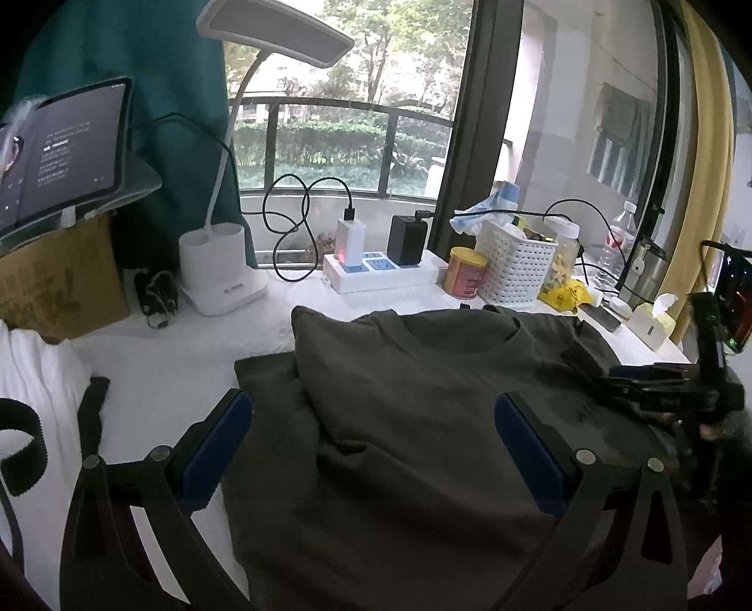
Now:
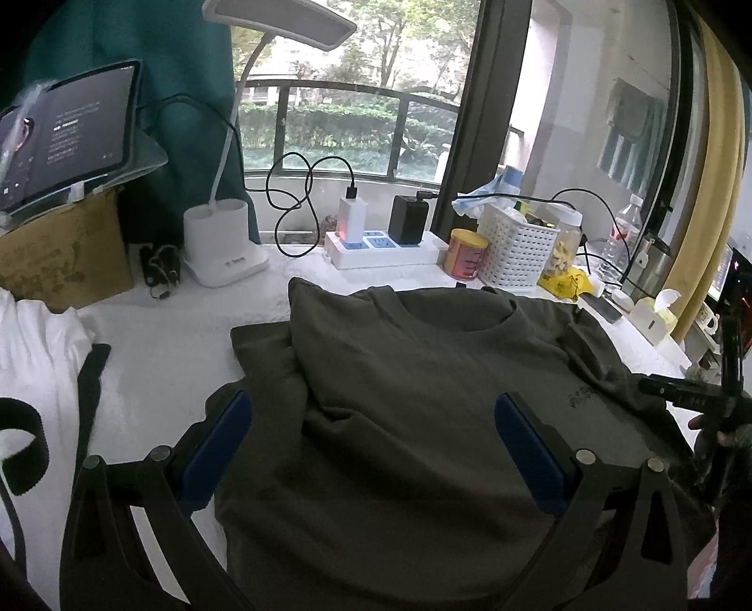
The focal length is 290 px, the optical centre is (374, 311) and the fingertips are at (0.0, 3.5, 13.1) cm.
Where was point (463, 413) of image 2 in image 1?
[472, 437]
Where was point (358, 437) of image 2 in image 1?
[372, 469]
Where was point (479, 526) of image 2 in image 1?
[493, 548]
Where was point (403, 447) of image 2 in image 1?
[416, 476]
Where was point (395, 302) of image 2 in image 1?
[400, 326]
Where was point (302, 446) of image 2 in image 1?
[318, 482]
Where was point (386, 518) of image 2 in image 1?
[404, 547]
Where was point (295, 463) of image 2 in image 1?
[313, 500]
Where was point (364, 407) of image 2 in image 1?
[375, 438]
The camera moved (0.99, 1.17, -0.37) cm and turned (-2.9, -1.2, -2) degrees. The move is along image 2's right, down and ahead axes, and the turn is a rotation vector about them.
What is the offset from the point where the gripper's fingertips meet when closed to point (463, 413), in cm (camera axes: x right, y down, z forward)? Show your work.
Match in image 1: (472, 437)
Lens distortion: too large to triangulate
Depth by eye ≈ 21.8 cm
Right of the camera ≈ 7.3 cm
Down from the camera ≈ 8.3 cm
From the fingertips = (right, down, depth) − fingertips = (7.3, 8.3, 21.8) − (0.0, 3.5, 13.1) = (7.3, 4.8, 8.7) cm
Between the fingers? no
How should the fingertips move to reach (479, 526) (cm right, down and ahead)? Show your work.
Match in image 1: (493, 548)
Lens distortion: too large to triangulate
Depth by eye ≈ 14.0 cm
Right of the camera ≈ 6.8 cm
Down from the camera ≈ 14.0 cm
From the fingertips = (right, down, depth) − fingertips = (6.8, 14.0, 14.0) − (0.0, 3.5, 13.1) = (6.8, 10.5, 0.9) cm
Between the fingers? no
